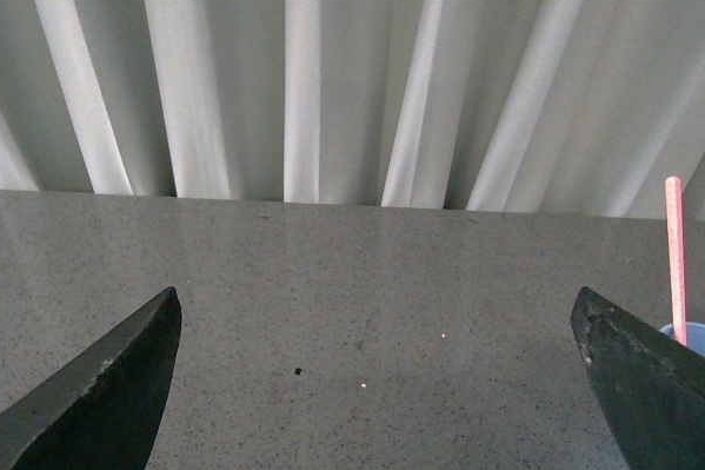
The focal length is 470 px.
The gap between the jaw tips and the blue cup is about 35.7 cm.
